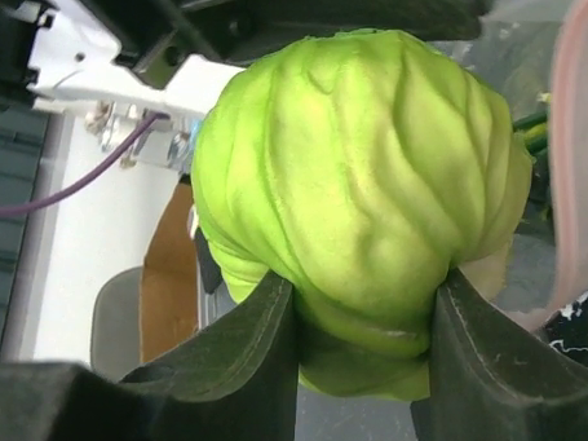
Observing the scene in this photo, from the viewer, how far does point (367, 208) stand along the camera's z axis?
10.7 cm

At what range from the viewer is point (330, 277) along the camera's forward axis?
0.109 meters

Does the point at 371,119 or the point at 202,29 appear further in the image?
the point at 202,29

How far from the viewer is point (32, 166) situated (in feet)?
8.569

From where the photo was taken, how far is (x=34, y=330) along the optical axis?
224.1 centimetres

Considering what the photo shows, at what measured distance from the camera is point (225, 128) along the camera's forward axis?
0.126 m

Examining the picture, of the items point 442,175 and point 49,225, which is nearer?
point 442,175

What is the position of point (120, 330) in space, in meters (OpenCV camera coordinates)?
(-0.420, 0.269, 1.473)

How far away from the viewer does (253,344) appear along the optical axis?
0.294ft

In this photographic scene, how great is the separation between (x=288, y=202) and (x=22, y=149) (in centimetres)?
280.1

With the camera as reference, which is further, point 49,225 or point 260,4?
point 49,225

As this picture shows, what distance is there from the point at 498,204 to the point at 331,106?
0.041 m

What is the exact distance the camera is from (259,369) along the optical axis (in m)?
0.083

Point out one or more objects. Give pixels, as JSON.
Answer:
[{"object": "zipper", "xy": [570, 146]}]

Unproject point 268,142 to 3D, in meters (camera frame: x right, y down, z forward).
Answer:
(-0.005, -0.016, 0.115)

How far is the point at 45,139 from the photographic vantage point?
2701mm

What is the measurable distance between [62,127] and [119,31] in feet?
9.235

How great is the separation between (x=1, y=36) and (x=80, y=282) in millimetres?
2020
